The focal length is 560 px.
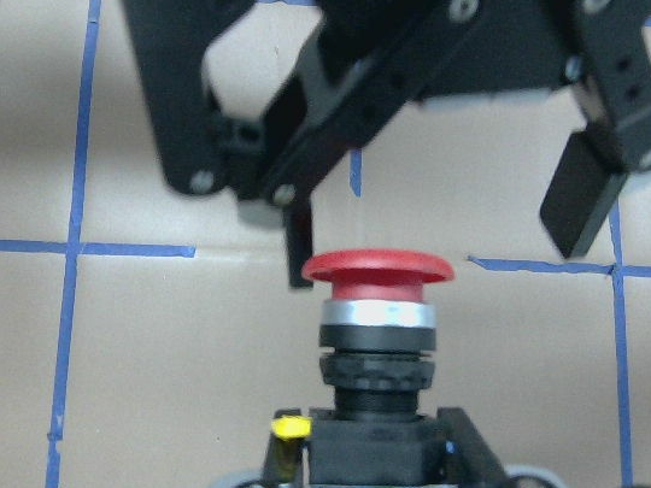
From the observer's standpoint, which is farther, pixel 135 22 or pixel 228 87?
pixel 228 87

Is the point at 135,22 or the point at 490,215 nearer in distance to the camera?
the point at 135,22

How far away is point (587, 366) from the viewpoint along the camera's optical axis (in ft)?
1.59

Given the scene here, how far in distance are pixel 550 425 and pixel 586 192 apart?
1.209 feet

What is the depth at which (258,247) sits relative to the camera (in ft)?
1.59

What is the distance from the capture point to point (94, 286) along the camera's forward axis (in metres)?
0.47

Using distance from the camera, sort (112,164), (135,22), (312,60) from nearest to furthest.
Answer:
(135,22), (312,60), (112,164)

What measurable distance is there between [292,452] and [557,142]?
461 millimetres

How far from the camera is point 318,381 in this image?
18.55 inches

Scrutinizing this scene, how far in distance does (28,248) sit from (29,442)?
0.518 feet

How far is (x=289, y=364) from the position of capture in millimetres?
472

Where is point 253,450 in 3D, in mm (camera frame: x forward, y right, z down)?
(461, -59, 170)

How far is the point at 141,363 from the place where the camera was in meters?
0.47

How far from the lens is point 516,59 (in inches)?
5.43

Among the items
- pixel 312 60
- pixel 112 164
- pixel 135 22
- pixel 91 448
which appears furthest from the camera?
pixel 112 164

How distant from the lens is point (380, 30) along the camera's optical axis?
12.7 cm

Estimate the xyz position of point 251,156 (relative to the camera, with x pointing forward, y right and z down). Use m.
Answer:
(0.153, -0.020, -0.024)

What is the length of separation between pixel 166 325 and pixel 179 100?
371mm

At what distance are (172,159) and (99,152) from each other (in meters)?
0.39

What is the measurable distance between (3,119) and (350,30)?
461mm

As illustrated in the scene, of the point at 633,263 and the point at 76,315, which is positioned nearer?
the point at 76,315

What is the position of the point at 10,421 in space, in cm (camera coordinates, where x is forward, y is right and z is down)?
(45.3, -25.4, 14.3)

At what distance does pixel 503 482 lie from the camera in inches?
4.39
